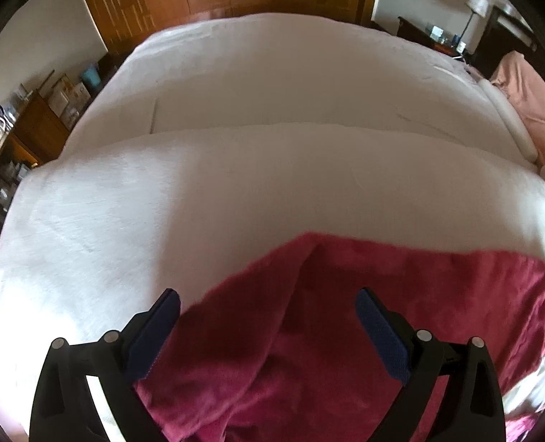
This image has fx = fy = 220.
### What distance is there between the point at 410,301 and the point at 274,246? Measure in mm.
The distance is about 113 mm.

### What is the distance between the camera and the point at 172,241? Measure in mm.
It's roughly 156 mm from the lens.

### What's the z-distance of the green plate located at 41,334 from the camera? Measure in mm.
This photo doesn't show any green plate.

